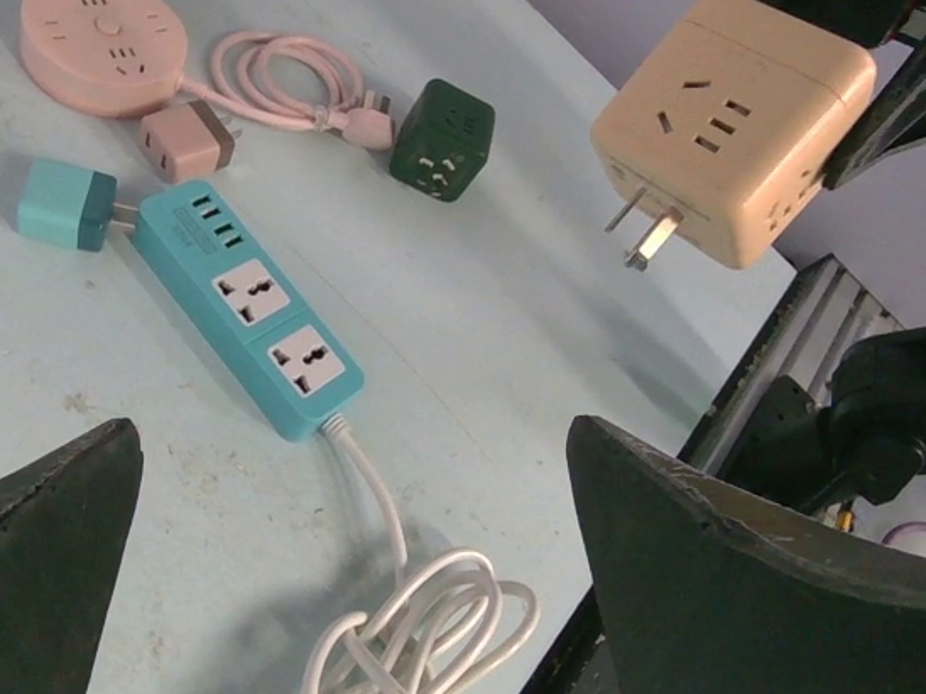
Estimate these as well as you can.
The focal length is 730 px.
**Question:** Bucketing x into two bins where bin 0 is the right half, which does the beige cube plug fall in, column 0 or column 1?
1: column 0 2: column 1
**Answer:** 1

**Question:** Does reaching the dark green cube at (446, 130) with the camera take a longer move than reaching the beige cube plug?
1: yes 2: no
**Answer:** 1

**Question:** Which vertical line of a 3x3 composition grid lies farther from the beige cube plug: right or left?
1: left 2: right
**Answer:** 1

